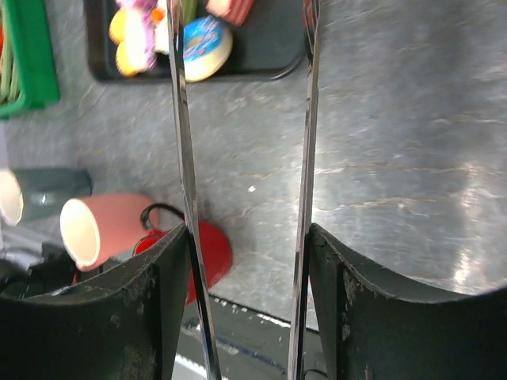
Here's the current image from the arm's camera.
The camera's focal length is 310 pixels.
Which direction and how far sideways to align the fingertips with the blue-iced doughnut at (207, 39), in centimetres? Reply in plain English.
The TCP must translate sideways to align with the blue-iced doughnut at (207, 39), by 4.0 centimetres to the left.
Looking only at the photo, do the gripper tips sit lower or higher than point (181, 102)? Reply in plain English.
The gripper tips are lower in the photo.
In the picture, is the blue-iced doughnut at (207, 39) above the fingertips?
Yes.
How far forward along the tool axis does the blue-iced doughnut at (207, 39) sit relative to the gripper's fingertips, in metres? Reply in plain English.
In the gripper's forward direction, the gap from the tips to the blue-iced doughnut at (207, 39) measures 0.234 metres.
